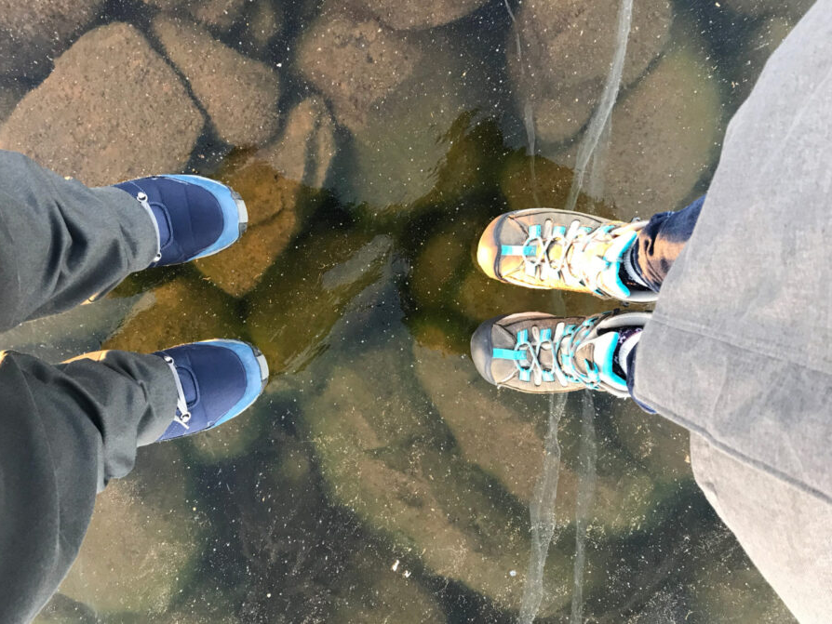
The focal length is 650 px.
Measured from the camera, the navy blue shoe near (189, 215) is 32.6 inches away.
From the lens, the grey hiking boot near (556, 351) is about 33.5 inches away.
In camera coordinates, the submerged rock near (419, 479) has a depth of 36.6 inches.
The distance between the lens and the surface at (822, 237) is 17.5 inches.
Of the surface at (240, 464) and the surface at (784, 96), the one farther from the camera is the surface at (240, 464).
